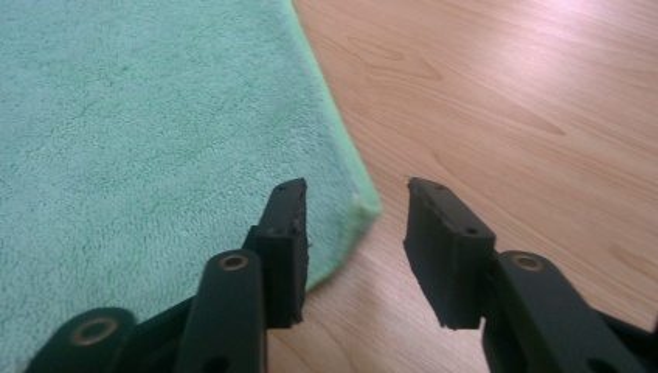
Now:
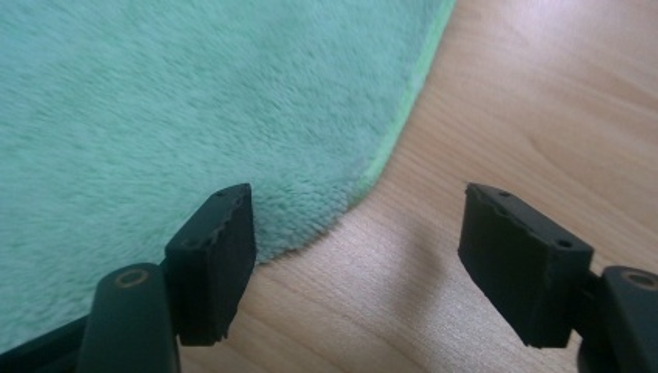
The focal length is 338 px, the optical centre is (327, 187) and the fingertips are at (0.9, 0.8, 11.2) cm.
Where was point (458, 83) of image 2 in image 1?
[379, 110]
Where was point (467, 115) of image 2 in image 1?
[382, 135]
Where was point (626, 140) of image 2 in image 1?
[514, 154]
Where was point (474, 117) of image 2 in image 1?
[387, 137]
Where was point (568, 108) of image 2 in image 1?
[465, 128]
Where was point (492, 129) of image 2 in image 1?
[402, 146]
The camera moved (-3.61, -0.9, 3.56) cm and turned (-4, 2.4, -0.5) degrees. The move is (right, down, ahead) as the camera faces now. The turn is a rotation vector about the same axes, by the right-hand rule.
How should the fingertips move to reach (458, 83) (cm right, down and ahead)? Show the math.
In image 1: (379, 110)
Lens distortion: small
With the camera's turn undone = (379, 110) rotated by (4, -2.4, 0.5) degrees = (366, 86)
Shift in x = 366 − 458 = -92 px
Pixels from centre = 366 − 327 = 39 px
Depth = (focal length × move right − pixels from centre × move ahead) ÷ shift = (338 × (-3.61) − 39 × 3.56) ÷ (-92) = (-1220.18 − 138.84) ÷ (-92) = -1359.02 ÷ (-92) = 14.8 cm
Right of the camera = (x − centre x) × depth ÷ focal length = (458 − 327) × 14.8 ÷ 338 = 5.7 cm
Down from the camera = (y − centre y) × depth ÷ focal length = (83 − 187) × 14.8 ÷ 338 = -4.6 cm
Offset = (right, down, depth) − fingertips = (5.7, -4.6, 14.8) − (0.9, 0.8, 11.2) = (4.8, -5.4, 3.6) cm
Between the fingers? no
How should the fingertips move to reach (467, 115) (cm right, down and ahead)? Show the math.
In image 1: (382, 135)
Lens distortion: small
With the camera's turn undone = (382, 135) rotated by (4, -2.4, 0.5) degrees = (369, 111)
Shift in x = 369 − 467 = -98 px
Pixels from centre = 369 − 327 = 42 px
Depth = (focal length × move right − pixels from centre × move ahead) ÷ shift = (338 × (-3.61) − 42 × 3.56) ÷ (-98) = (-1220.18 − 149.52) ÷ (-98) = -1369.7 ÷ (-98) = 14.0 cm
Right of the camera = (x − centre x) × depth ÷ focal length = (467 − 327) × 14.0 ÷ 338 = 5.8 cm
Down from the camera = (y − centre y) × depth ÷ focal length = (115 − 187) × 14.0 ÷ 338 = -3.0 cm
Offset = (right, down, depth) − fingertips = (5.8, -3.0, 14.0) − (0.9, 0.8, 11.2) = (4.9, -3.8, 2.8) cm
Between the fingers? no
